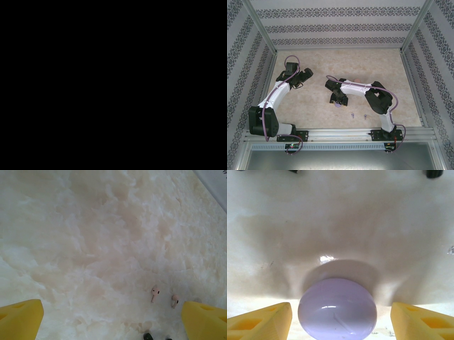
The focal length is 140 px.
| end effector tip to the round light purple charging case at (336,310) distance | 0.018 m |
